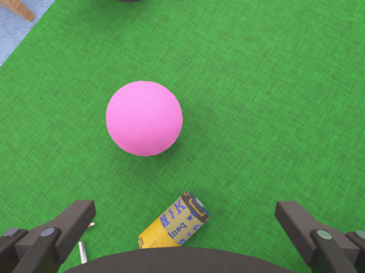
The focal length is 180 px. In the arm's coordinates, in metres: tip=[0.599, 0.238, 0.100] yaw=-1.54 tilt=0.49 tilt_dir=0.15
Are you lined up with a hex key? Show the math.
Hex key: at (82, 252)
Spot straight below the gripper: (187, 198)
Gap right in the picture ≈ -0.088 m
Gap up in the picture ≈ -0.046 m
Picture right, in the arm's axes = (cos(yaw), sin(yaw)) = (cos(-1.54), sin(-1.54)) = (0.031, -1.000)
Picture up, in the arm's axes = (-sin(yaw), cos(yaw)) = (1.000, 0.031)
Move = gap right · picture right + gap up · picture up = -0.088 · (0.031, -1.000) + (-0.046) · (1.000, 0.031) = (-0.049, 0.087) m
New position = tip + move = (0.599, 0.238) + (-0.049, 0.087) = (0.550, 0.325) m
Distance to move = √((-0.049)² + 0.087²) = 0.100 m
Lined up (within 0.02 m)? 0.100 ≥ 0.02, so no
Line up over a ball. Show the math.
Ball: at (144, 118)
Spot straight below the gripper: (187, 198)
Gap right in the picture ≈ -0.025 m
Gap up in the picture ≈ 0.052 m
Picture right, in the arm's axes = (cos(yaw), sin(yaw)) = (cos(-1.54), sin(-1.54)) = (0.031, -1.000)
Picture up, in the arm's axes = (-sin(yaw), cos(yaw)) = (1.000, 0.031)
Move = gap right · picture right + gap up · picture up = -0.025 · (0.031, -1.000) + 0.052 · (1.000, 0.031) = (0.051, 0.027) m
New position = tip + move = (0.599, 0.238) + (0.051, 0.027) = (0.650, 0.265) m
Distance to move = √(0.051² + 0.027²) = 0.058 m
Already lined up (within 0.02 m)? 0.058 ≥ 0.02, so no
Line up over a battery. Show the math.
Battery: at (175, 223)
Spot straight below the gripper: (187, 198)
Gap right in the picture ≈ -0.010 m
Gap up in the picture ≈ -0.017 m
Picture right, in the arm's axes = (cos(yaw), sin(yaw)) = (cos(-1.54), sin(-1.54)) = (0.031, -1.000)
Picture up, in the arm's axes = (-sin(yaw), cos(yaw)) = (1.000, 0.031)
Move = gap right · picture right + gap up · picture up = -0.010 · (0.031, -1.000) + (-0.017) · (1.000, 0.031) = (-0.017, 0.009) m
New position = tip + move = (0.599, 0.238) + (-0.017, 0.009) = (0.582, 0.247) m
Distance to move = √((-0.017)² + 0.009²) = 0.019 m
Already lined up (within 0.02 m)? 0.019 < 0.02, so yes
